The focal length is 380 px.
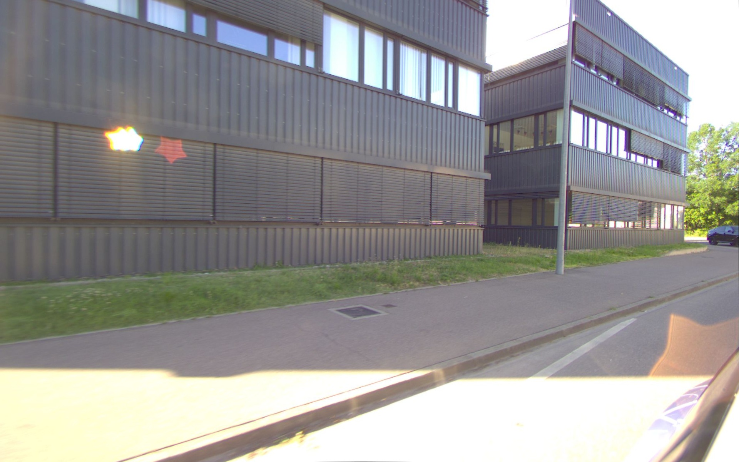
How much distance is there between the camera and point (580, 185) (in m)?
16.7

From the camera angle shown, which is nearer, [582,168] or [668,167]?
[582,168]

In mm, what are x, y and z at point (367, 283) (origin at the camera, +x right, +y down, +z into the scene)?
(64, 1120, 7770)

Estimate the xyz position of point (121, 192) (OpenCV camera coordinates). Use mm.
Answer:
(-4326, -580, 6813)

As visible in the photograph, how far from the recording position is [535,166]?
17867mm

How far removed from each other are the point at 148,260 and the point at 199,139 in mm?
2417

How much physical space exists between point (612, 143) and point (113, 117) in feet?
68.6

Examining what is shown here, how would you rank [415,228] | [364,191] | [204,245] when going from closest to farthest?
[204,245]
[364,191]
[415,228]

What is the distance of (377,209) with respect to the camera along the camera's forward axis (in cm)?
1020

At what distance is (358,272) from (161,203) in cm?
410

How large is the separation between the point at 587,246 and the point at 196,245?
16.8 metres

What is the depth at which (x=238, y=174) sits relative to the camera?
26.3ft

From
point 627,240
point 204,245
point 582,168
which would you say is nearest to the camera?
point 204,245

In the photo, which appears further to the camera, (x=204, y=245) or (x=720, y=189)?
(x=720, y=189)

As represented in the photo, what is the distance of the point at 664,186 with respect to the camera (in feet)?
76.6

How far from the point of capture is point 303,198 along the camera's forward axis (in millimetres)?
8926

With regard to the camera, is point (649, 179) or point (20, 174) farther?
point (649, 179)

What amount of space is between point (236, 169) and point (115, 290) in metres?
3.17

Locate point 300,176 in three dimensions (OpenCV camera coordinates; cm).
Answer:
(-149, -111, 886)

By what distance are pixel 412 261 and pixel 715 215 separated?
55893 mm

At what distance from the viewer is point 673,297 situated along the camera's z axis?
8.11 metres

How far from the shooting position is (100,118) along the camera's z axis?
655 cm

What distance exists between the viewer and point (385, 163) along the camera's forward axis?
1028 centimetres
